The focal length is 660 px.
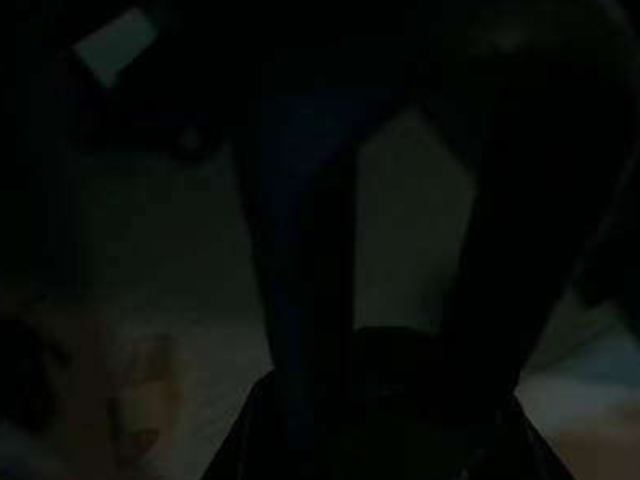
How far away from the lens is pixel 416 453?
0.229 feet

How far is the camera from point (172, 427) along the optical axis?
102.7 cm

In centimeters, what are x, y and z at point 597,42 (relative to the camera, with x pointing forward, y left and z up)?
(4.5, -1.9, 1.3)

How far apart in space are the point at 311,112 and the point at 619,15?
2.5 cm

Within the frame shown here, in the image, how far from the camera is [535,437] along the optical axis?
76 mm

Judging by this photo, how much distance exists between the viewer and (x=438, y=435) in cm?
7.1

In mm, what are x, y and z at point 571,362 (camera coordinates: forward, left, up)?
(886, -339, -166)

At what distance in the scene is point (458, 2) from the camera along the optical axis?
4.0 cm

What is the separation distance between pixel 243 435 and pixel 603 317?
0.92m

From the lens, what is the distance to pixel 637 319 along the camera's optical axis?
2.703ft

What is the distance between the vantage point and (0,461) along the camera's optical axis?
946mm

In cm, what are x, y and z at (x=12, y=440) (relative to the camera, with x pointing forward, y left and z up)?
(98.9, 47.2, -30.7)

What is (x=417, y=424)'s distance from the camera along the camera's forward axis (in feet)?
0.23

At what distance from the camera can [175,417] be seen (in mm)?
1037
